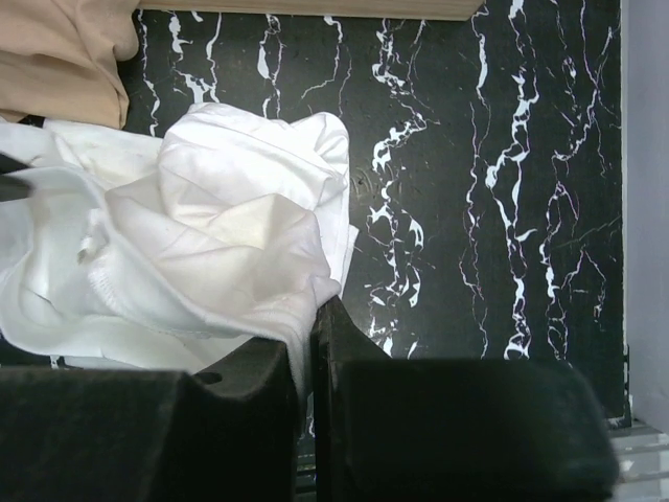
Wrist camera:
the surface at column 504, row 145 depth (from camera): 15.0 inches
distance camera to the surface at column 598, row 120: 15.6 inches
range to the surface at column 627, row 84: 15.8 inches
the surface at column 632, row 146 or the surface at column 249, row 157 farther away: the surface at column 632, row 146
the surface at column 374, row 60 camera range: 14.1 inches
